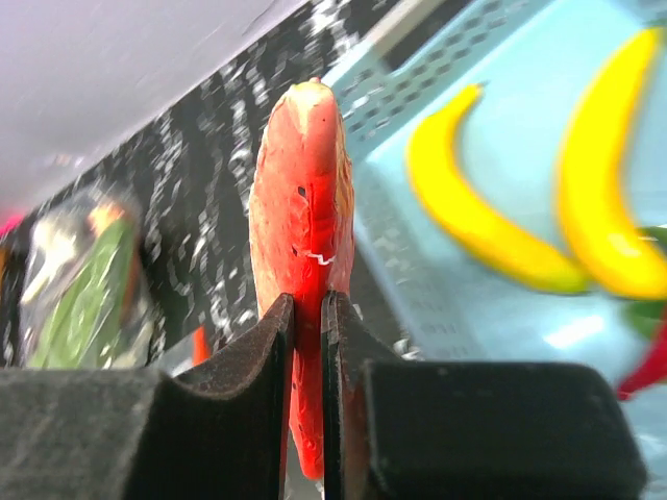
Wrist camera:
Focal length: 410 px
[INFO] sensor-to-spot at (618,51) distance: 0.23 metres
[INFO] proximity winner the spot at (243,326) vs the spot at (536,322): the spot at (536,322)
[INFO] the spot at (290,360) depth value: 0.12 metres
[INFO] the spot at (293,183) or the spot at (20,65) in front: the spot at (293,183)
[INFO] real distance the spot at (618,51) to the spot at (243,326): 0.35 metres
